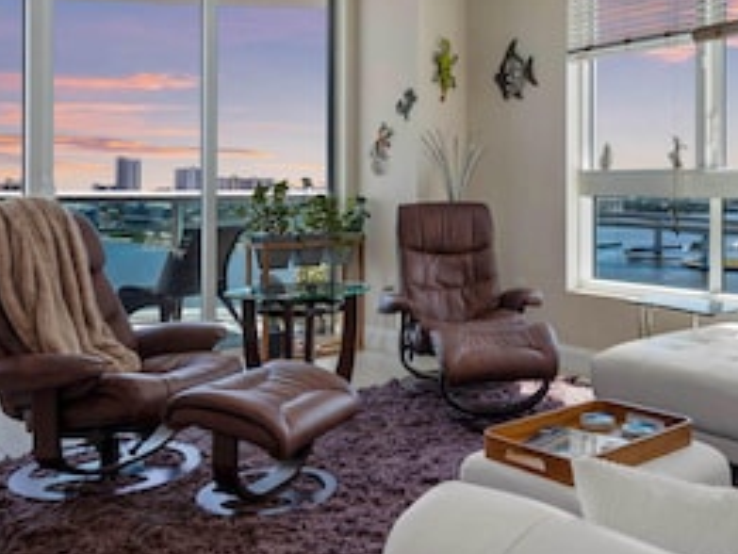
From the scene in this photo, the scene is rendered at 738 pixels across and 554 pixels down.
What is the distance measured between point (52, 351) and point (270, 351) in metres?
1.61

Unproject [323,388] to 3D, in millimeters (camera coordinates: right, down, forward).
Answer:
(-136, 392, 3074)

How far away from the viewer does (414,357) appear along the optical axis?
16.7 feet

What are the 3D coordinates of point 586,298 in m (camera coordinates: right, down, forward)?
(1.31, 0.13, 4.68)

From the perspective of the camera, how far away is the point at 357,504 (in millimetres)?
2978

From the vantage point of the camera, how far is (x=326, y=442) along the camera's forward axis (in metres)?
3.64

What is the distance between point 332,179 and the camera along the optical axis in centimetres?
598

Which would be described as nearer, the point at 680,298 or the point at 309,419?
the point at 309,419

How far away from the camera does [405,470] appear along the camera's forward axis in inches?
128

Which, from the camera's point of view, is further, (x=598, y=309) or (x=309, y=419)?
(x=598, y=309)

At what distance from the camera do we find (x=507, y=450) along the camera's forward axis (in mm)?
2190

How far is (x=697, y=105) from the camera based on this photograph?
4.06m

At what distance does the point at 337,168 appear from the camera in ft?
19.6

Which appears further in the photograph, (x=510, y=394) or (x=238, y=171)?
(x=238, y=171)

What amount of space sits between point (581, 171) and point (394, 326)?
1.74 m

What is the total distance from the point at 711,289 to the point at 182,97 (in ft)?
11.5

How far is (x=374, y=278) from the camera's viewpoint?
5805mm

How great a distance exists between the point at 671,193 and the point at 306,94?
282cm

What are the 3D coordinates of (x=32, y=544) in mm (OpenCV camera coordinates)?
(-996, 803, 2868)

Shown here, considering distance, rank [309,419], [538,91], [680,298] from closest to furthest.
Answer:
[309,419] → [680,298] → [538,91]

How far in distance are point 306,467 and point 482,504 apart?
2.35m

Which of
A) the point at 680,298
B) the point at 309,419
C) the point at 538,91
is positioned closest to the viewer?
the point at 309,419

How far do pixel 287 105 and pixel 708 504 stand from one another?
5154 millimetres
